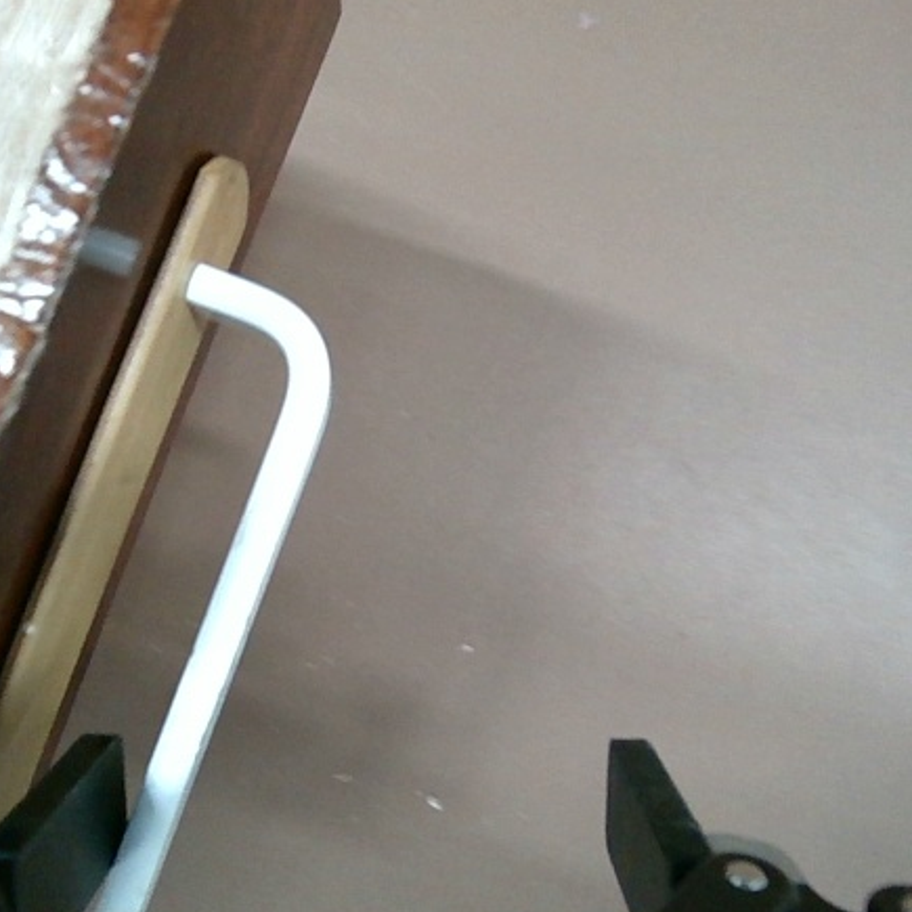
| Wrist-cam up/down from the gripper axis toward the white bar at column 244, row 590 | up |
| the white bar at column 244, row 590 distance from viewpoint | 14.3 centimetres |
